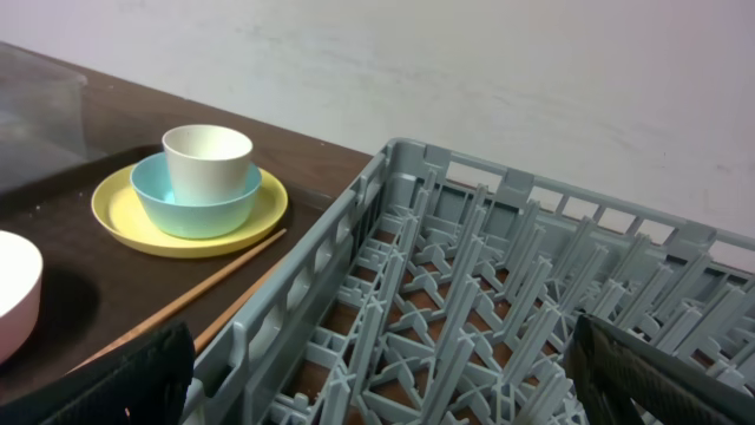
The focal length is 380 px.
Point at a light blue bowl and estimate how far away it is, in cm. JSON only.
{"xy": [192, 222], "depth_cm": 34.5}
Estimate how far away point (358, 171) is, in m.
0.573
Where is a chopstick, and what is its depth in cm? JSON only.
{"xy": [169, 311], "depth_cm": 28.7}
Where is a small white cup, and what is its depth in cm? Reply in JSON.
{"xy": [208, 149], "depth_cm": 36.9}
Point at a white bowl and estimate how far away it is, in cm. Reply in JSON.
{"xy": [19, 253], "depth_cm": 26.3}
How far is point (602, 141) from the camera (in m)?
0.519
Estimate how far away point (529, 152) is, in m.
0.556
